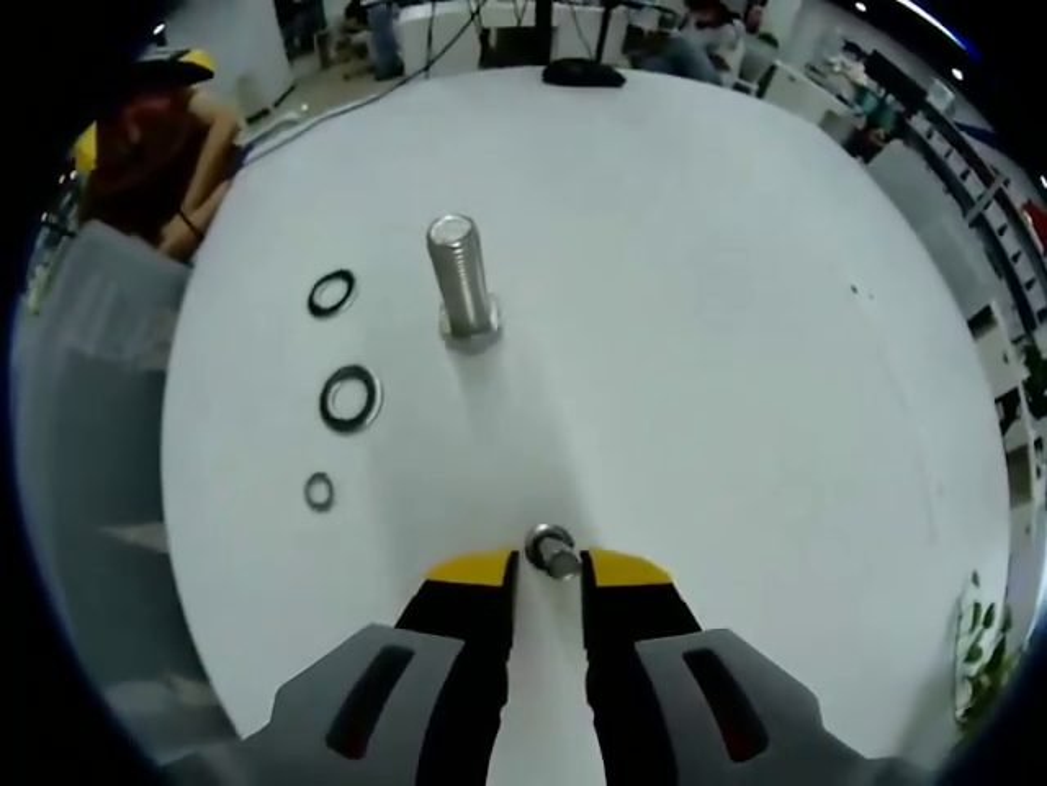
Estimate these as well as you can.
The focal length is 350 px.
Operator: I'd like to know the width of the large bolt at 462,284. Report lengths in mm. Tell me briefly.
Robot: A gripper closing on the large bolt at 462,284 needs an opening of about 19 millimeters.
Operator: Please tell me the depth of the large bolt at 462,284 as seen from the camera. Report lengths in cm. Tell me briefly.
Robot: The camera sees the large bolt at 462,284 at a depth of 12.7 centimeters.
